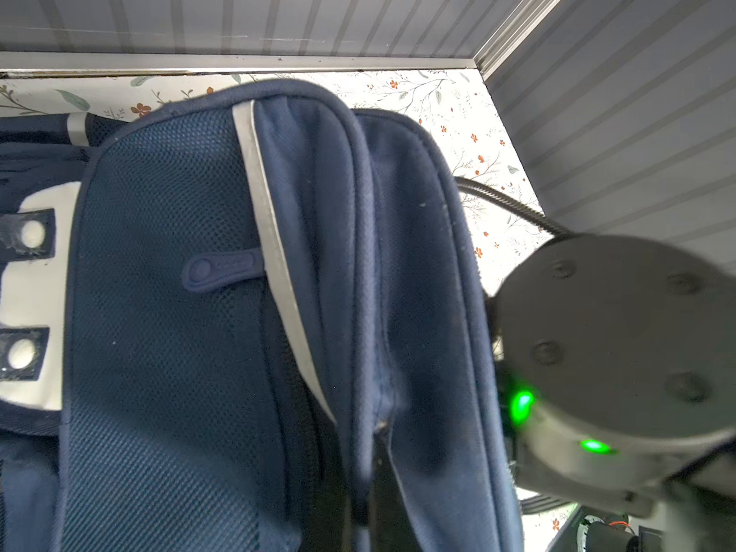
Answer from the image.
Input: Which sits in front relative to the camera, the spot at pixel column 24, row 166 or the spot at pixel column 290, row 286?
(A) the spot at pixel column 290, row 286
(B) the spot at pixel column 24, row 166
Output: A
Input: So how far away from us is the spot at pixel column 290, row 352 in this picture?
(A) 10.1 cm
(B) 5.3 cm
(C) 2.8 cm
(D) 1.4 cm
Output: A
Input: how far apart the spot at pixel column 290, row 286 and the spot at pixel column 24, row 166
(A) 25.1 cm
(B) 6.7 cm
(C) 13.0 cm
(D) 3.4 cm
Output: A
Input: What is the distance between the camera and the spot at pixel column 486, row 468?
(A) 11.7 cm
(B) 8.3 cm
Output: B
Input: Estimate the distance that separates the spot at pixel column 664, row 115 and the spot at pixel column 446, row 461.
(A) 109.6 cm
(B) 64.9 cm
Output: B
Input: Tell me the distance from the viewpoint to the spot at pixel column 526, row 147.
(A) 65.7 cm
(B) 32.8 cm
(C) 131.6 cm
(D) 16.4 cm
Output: A
